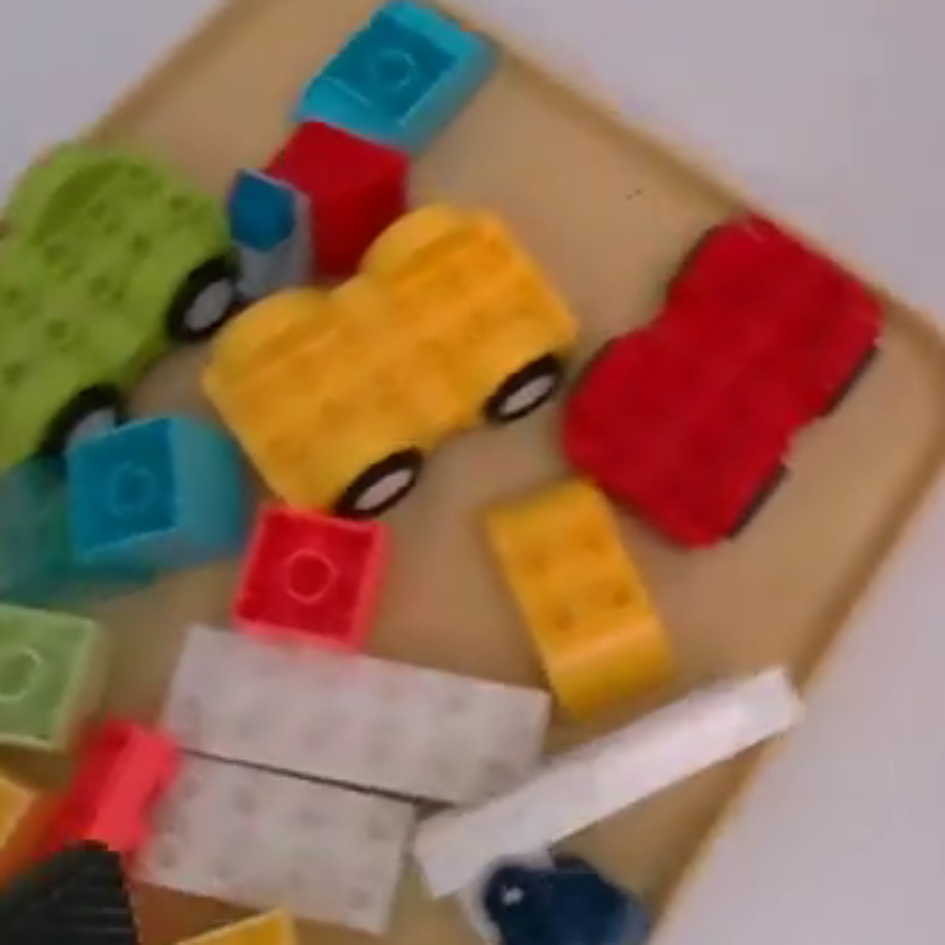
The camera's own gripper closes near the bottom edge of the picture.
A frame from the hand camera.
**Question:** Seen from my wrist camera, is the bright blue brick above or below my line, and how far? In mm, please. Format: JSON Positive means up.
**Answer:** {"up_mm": 40}

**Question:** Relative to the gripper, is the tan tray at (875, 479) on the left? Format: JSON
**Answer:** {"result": false}

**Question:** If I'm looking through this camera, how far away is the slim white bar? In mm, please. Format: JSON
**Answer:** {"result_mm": 262}

